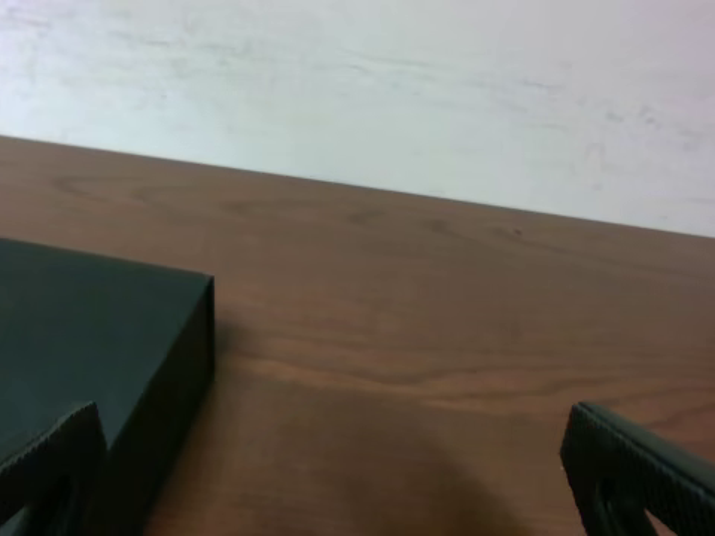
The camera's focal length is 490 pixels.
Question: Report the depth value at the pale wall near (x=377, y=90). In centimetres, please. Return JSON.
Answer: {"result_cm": 54.7}

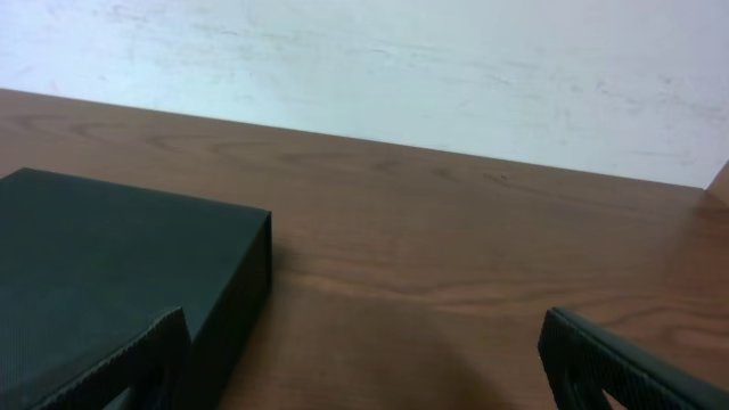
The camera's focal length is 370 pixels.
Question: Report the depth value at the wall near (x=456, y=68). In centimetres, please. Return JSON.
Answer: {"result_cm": 53.8}

